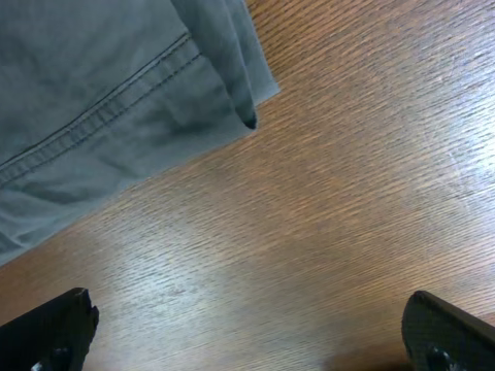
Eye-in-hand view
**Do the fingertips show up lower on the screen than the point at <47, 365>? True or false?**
False

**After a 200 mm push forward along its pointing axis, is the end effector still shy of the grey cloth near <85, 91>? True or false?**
False

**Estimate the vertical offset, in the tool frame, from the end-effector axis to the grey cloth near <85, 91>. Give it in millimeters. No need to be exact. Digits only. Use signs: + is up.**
48

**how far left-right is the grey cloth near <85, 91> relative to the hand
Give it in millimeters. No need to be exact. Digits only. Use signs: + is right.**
-72

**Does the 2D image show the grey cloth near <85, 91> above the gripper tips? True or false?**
True

